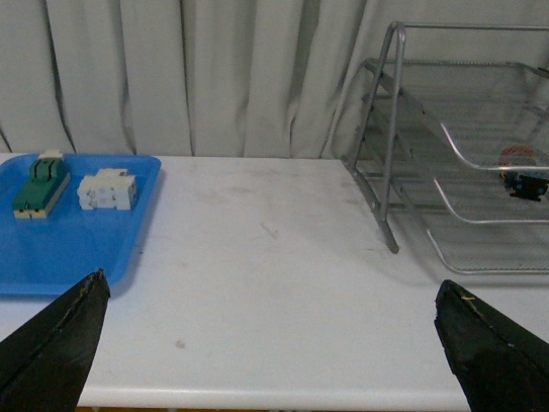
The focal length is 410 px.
[request] To shove the white blocky component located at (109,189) toward the middle of the image, which side of it do you press on, right or left?
[reply] Left.
[request] Panning which way, right or left, would carry the white blocky component out of view before it ever reaches the centre?
[reply] Right.
[request] If the robot turned its wrist camera as little as possible so that the rack located at (426,175) ended up dead centre, would it turn left or right?
[reply] Right.
